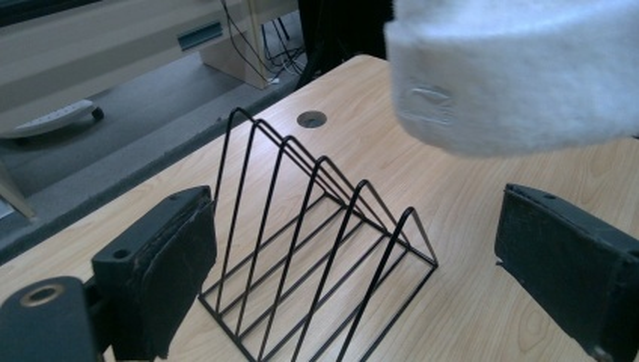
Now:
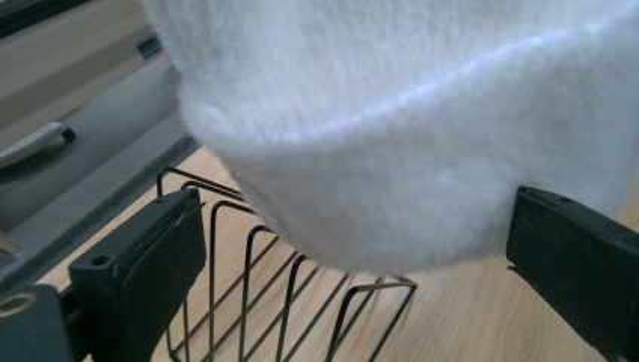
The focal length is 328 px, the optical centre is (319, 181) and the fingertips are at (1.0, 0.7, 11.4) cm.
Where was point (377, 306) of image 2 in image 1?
[408, 269]
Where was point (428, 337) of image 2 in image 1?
[446, 310]
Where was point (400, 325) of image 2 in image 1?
[421, 295]
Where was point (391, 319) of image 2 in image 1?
[415, 286]
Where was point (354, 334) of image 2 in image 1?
[389, 284]
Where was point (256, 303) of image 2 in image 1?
[306, 244]
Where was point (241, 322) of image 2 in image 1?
[286, 261]
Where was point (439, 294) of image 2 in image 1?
[460, 275]
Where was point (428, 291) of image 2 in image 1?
[449, 272]
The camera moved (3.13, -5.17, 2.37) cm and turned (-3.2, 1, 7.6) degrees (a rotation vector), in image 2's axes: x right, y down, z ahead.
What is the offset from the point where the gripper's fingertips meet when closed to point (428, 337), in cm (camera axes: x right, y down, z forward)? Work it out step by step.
In image 1: (446, 310)
Lens distortion: small
Without the rotation = (446, 310) rotated by (3.2, -1, -7.6) degrees = (451, 272)
Parallax in y = 272 - 337 = -65 px
Pixels from centre = 272 - 181 = 91 px
Depth = (focal length * move down - pixels from centre * move ahead) / parallax = (328 * (-5.17) - 91 * 2.37) / (-65) = (-1695.76 - 215.67) / (-65) = -1911.43 / (-65) = 29.4 cm
Right of the camera = (x - centre x) * depth / focal length = (428 - 319) * 29.4 / 328 = 9.8 cm
Down from the camera = (y - centre y) * depth / focal length = (337 - 181) * 29.4 / 328 = 14.0 cm
From the fingertips = (right, down, depth) - fingertips = (9.8, 14.0, 29.4) - (1.0, 0.7, 11.4) = (8.8, 13.3, 18.0) cm
Would closing now pinch that exact spot? no
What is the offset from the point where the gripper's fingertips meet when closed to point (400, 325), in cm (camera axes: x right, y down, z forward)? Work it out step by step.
In image 1: (421, 295)
Lens distortion: small
Without the rotation = (421, 295) rotated by (3.2, -1, -7.6) degrees = (426, 261)
Parallax in y = 261 - 325 = -64 px
Pixels from centre = 261 - 181 = 80 px
Depth = (focal length * move down - pixels from centre * move ahead) / parallax = (328 * (-5.17) - 80 * 2.37) / (-64) = (-1695.76 - 189.6) / (-64) = -1885.36 / (-64) = 29.5 cm
Right of the camera = (x - centre x) * depth / focal length = (400 - 319) * 29.5 / 328 = 7.3 cm
Down from the camera = (y - centre y) * depth / focal length = (325 - 181) * 29.5 / 328 = 13.0 cm
From the fingertips = (right, down, depth) - fingertips = (7.3, 13.0, 29.5) - (1.0, 0.7, 11.4) = (6.3, 12.3, 18.1) cm
Would closing now pinch that exact spot? no
